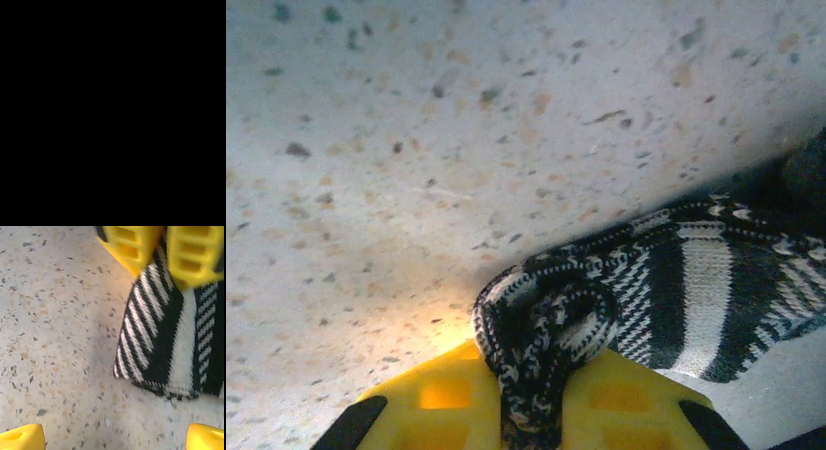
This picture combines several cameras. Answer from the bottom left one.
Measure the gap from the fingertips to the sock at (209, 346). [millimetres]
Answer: ~69 millimeters
